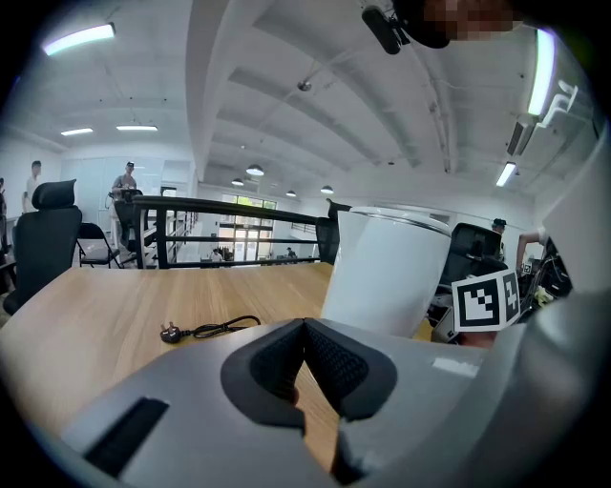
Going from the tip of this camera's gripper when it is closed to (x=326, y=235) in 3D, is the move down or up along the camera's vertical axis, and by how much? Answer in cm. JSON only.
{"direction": "up", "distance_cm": 10.6}

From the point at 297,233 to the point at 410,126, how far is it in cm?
555.4

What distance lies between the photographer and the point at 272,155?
4.992 meters

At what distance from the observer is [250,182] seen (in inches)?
241.35

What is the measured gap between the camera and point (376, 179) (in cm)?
486.8

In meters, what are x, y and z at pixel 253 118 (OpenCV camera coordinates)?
(-1.395, -3.418, 3.089)

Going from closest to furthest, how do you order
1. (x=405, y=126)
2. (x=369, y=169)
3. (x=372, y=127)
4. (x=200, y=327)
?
(x=200, y=327) < (x=405, y=126) < (x=372, y=127) < (x=369, y=169)

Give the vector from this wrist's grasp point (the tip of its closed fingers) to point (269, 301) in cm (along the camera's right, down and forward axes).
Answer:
(-10.6, 11.3, 27.4)

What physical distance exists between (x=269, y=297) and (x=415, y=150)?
5.218 meters

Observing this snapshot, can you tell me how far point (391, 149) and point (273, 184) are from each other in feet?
15.951

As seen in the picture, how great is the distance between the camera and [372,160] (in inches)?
176.98

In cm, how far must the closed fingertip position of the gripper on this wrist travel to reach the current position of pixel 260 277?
43.7

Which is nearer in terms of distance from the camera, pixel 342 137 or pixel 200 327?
pixel 200 327

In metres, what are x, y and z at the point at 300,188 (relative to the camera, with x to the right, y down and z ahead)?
(-0.195, -2.522, 6.355)

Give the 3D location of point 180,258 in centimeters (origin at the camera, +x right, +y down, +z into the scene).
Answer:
(-202.5, 26.0, 193.0)

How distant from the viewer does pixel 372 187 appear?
5035mm

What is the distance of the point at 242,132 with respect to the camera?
3.608 m

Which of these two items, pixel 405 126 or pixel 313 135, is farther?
pixel 313 135

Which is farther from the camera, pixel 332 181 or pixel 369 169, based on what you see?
pixel 332 181

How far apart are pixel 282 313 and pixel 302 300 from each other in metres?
0.088

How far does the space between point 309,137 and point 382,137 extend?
217.8 cm

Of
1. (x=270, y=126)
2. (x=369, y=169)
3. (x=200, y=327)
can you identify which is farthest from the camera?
(x=369, y=169)

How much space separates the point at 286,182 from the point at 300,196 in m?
0.901

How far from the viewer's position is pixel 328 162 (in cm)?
518.7

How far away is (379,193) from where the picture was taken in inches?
193.60

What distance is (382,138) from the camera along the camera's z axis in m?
3.232

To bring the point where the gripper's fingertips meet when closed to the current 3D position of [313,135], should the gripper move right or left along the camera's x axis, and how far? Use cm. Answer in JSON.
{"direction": "right", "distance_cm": 27.2}
